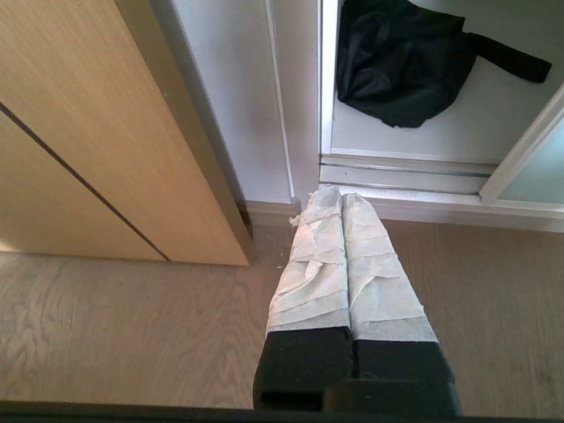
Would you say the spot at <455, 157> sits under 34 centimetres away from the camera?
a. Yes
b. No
b
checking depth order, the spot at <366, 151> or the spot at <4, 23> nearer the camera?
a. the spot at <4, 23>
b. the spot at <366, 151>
a
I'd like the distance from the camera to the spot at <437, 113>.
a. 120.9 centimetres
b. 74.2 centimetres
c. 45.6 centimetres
b
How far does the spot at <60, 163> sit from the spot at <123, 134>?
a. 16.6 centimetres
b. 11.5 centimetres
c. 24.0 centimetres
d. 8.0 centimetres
b
